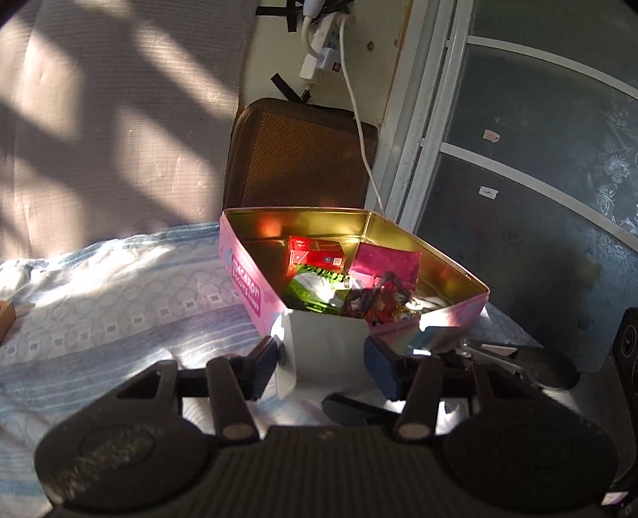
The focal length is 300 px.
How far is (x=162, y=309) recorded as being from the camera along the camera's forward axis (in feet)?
1.00

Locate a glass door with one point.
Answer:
[538, 179]

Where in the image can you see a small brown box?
(6, 318)

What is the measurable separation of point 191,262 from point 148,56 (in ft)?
1.05

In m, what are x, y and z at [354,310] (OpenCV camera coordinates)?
(0.031, 0.040, 0.330)

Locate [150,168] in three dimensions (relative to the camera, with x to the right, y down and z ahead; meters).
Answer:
(-0.264, -0.160, 0.372)

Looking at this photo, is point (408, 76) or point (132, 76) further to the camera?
point (408, 76)

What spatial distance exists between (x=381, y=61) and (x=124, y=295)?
26.81 inches

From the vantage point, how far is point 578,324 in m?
0.42

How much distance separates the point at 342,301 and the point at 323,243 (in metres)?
0.17

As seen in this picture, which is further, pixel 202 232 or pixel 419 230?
pixel 419 230

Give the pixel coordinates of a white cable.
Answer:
[357, 119]

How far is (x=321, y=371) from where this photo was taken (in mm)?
134

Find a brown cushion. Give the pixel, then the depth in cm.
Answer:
(299, 159), 52.3 cm

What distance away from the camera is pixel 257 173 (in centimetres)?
48.7

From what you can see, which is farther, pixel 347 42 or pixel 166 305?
pixel 347 42

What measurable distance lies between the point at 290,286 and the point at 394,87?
1.838 ft

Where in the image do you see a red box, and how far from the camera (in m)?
(314, 255), 0.467 m

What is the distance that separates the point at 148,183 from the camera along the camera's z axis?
0.38 m

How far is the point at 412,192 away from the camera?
2.096 ft

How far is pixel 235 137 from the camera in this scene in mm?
428

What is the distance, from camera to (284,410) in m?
0.23

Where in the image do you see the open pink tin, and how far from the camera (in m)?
[247,279], 0.328 m
